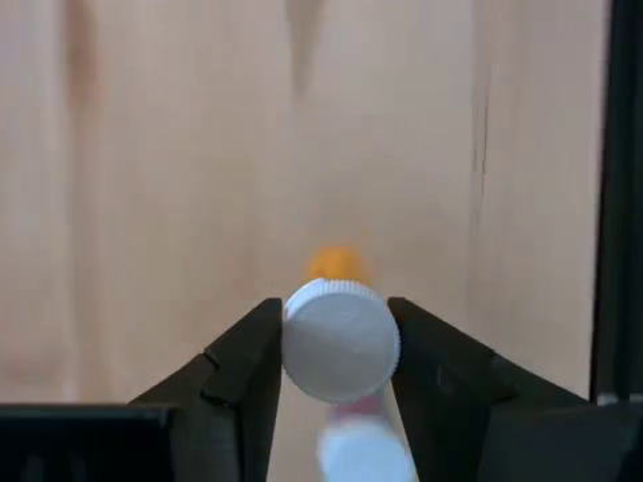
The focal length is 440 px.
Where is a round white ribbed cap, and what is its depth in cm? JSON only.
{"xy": [340, 330], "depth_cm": 9.2}
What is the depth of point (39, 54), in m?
0.198
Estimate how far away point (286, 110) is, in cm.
19.2
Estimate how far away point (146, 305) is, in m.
0.203
